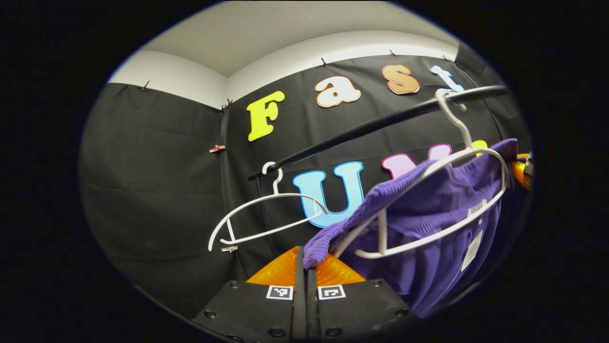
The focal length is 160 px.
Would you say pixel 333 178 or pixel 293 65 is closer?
pixel 333 178

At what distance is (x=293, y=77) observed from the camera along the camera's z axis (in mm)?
818

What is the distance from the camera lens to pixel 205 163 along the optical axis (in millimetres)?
829

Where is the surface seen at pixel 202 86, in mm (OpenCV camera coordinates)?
(-1291, -1246, 1306)

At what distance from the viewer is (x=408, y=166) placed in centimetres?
50.5

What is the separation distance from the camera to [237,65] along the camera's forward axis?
1.511 metres

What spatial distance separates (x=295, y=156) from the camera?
31.3 centimetres

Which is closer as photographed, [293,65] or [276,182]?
[276,182]

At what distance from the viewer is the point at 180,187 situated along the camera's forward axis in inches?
25.17

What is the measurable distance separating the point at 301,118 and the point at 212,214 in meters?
0.813

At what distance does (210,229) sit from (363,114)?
1.086 m

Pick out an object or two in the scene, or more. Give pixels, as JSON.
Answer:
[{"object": "white wire hanger", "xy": [458, 155]}, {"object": "purple knitted garment", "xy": [428, 209]}]

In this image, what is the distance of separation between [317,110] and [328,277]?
2.561 feet

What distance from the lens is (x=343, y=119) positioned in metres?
0.666

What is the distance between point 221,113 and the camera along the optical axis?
1028 mm

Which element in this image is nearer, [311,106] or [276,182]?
[276,182]

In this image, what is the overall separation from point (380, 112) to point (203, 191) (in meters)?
1.076

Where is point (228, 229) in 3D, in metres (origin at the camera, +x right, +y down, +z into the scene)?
(-0.482, 0.405, 0.821)
